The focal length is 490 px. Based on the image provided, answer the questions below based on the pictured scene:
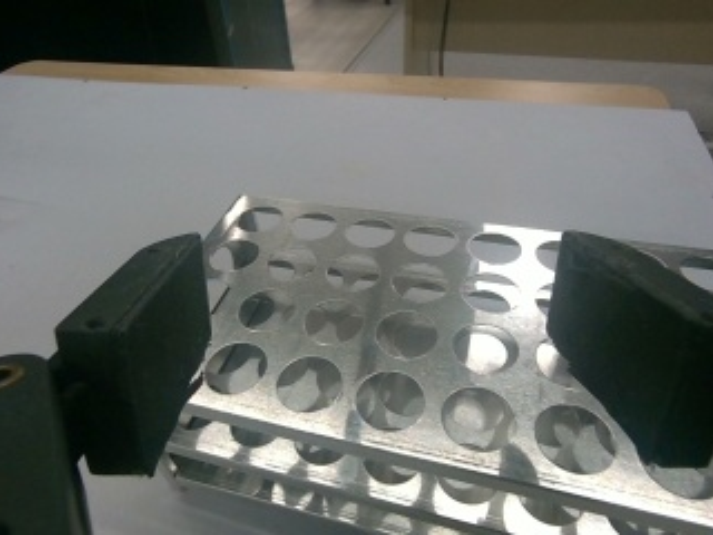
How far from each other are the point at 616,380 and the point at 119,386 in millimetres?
81

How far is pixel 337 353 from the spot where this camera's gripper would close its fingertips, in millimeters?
40

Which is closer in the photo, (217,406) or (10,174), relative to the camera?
(217,406)

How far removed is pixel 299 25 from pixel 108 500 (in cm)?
328.6

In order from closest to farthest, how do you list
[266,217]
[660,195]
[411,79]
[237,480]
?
[237,480] < [266,217] < [660,195] < [411,79]

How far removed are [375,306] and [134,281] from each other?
3.57 inches

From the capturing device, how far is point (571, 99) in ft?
1.546

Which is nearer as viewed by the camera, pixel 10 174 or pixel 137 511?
pixel 137 511

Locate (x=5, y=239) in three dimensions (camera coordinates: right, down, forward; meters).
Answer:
(-0.239, -0.019, 0.322)

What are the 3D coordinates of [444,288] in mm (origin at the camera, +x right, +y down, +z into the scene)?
(30, 7, 165)

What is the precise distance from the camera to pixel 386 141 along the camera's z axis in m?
0.394

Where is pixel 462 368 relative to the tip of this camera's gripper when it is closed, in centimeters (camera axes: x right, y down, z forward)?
(2.4, 2.2, 2.6)

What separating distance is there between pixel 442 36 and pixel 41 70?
3.854 ft

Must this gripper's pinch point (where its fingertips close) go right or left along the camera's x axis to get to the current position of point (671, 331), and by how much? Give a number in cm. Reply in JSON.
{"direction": "right", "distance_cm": 4.1}

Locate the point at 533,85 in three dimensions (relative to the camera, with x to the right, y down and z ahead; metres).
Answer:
(0.183, -0.188, 0.502)

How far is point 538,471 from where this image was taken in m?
0.116

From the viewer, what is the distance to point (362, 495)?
0.152m

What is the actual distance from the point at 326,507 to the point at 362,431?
67mm

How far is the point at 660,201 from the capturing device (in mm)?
315

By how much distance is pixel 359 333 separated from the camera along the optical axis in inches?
5.94

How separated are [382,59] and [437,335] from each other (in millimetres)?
2622

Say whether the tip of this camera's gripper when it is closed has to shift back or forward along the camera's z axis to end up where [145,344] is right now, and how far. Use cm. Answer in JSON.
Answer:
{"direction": "back", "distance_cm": 3.9}

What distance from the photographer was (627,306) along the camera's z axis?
0.267 feet

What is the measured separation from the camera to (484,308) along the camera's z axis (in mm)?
157

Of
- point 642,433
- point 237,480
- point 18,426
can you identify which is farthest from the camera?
point 237,480

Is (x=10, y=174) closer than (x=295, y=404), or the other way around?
(x=295, y=404)

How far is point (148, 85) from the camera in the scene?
51.5 centimetres
